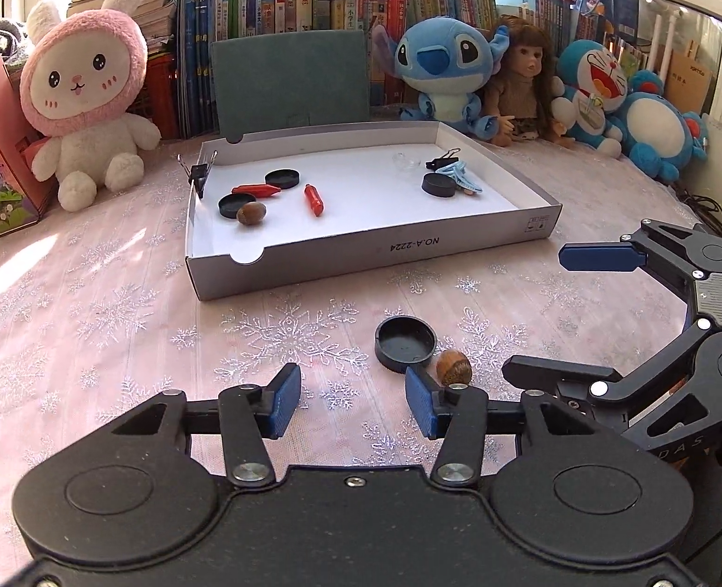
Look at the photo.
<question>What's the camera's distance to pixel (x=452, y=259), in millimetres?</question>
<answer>253 millimetres</answer>
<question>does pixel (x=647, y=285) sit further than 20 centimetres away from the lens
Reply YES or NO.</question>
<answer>YES</answer>
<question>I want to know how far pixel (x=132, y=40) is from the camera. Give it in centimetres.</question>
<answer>24.2 centimetres</answer>
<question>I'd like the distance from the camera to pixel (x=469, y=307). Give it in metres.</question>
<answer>0.220 metres</answer>
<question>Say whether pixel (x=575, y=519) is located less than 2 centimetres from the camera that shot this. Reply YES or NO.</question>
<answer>NO</answer>
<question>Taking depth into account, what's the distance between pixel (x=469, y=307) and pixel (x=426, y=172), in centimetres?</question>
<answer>19.8 centimetres</answer>
